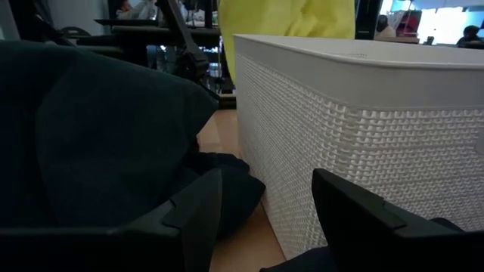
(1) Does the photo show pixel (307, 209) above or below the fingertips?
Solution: Pixel (307, 209) appears below the fingertips in the photo.
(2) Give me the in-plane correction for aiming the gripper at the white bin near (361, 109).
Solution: The lateral and vertical move bringing the gripper in line with the white bin near (361, 109) is 2.1 inches to the right and 0.9 inches up.
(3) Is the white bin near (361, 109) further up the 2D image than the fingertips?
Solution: Yes.
